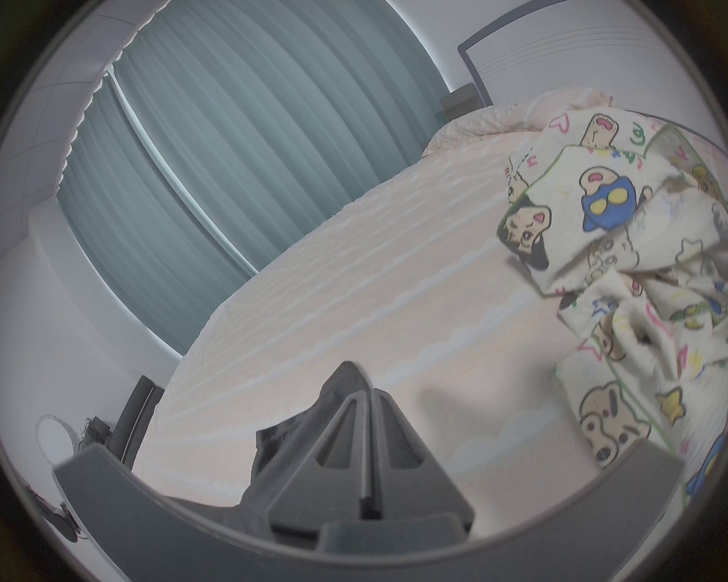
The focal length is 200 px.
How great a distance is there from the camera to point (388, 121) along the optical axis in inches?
37.56

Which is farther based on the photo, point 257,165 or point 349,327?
point 257,165

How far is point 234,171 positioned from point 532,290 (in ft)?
4.816

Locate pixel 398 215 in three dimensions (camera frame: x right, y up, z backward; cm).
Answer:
(7.6, 16.3, -40.2)

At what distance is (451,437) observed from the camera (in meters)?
0.095

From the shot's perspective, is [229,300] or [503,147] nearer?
[503,147]

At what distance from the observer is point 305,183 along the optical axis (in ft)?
3.583

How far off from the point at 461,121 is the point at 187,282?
2.068m

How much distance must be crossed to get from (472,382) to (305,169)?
1.299 metres

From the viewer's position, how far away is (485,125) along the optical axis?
1.432 ft

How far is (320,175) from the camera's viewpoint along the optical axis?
107.7cm

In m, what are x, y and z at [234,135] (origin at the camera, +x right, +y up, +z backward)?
(-0.776, 0.939, -0.852)

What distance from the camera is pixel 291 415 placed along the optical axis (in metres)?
0.176

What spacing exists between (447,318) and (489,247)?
0.313ft

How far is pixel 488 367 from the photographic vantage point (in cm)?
11.2

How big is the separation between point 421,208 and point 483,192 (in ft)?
0.401

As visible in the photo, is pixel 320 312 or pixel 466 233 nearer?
pixel 466 233

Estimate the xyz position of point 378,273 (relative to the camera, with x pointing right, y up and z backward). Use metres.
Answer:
(0.021, 0.026, -0.280)

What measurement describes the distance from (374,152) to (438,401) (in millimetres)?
1308

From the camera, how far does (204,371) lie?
43.2 centimetres

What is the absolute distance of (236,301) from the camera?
82.6 cm

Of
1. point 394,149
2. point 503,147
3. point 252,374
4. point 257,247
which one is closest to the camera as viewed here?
point 252,374

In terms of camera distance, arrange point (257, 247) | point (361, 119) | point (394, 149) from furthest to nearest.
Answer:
point (257, 247) → point (394, 149) → point (361, 119)
